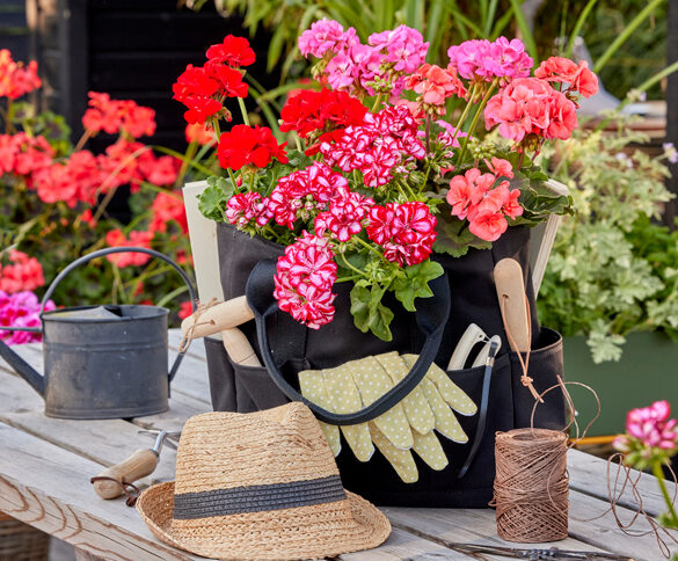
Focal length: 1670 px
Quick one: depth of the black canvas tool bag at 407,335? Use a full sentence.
Seen from the camera, the black canvas tool bag at 407,335 lies at a depth of 1.83 metres.
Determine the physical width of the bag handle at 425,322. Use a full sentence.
The real-world width of the bag handle at 425,322 is close to 0.19 metres.
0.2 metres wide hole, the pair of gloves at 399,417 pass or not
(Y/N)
Y
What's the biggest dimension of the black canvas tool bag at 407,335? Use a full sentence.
At full length, the black canvas tool bag at 407,335 measures close to 0.40 metres.
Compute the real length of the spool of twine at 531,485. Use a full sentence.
The physical length of the spool of twine at 531,485 comes to roughly 0.12 metres.
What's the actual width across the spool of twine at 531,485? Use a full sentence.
The span of the spool of twine at 531,485 from edge to edge is 0.07 metres.
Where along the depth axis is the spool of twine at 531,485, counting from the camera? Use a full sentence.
Relative to the camera, the spool of twine at 531,485 sits at a depth of 1.72 metres.
